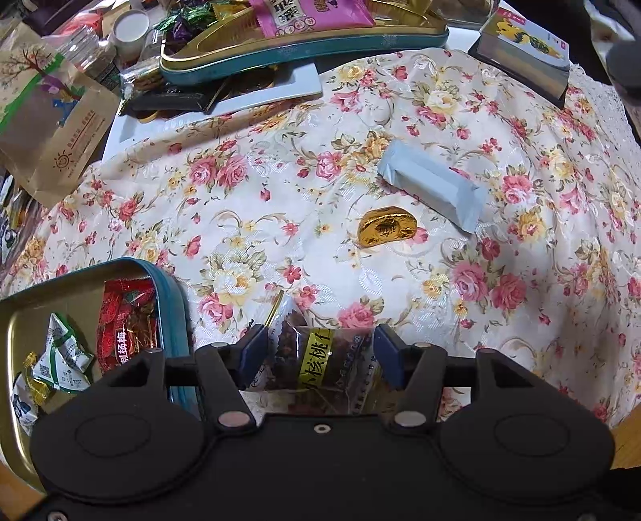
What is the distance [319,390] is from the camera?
15.4 centimetres

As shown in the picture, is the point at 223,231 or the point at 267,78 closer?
the point at 223,231

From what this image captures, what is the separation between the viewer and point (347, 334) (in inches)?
6.66

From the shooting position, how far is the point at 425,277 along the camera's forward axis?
0.18m

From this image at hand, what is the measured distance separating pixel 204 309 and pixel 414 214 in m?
0.16

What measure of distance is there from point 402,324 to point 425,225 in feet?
0.22

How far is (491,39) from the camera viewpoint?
0.22 m

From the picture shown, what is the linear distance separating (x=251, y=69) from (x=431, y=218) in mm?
195

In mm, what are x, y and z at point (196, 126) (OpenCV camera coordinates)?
(-105, -112, 214)

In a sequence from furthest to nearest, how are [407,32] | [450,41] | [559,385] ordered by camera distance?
[450,41], [407,32], [559,385]

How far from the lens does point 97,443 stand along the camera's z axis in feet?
0.13

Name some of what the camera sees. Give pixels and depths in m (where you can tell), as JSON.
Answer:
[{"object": "clear walnut snack packet", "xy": [321, 361]}, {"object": "teal tin", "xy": [172, 297], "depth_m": 0.174}, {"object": "grey-blue bar", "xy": [433, 188], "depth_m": 0.179}, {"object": "gold foil candy", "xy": [387, 231], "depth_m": 0.182}]

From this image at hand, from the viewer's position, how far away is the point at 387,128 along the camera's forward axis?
217 millimetres

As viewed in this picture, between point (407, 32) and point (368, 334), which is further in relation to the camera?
point (407, 32)

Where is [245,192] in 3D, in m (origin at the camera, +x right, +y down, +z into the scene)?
(-0.058, -0.051, 0.213)

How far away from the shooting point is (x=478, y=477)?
3.8 centimetres

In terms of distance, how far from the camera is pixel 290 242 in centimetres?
19.8

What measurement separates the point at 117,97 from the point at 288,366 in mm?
354
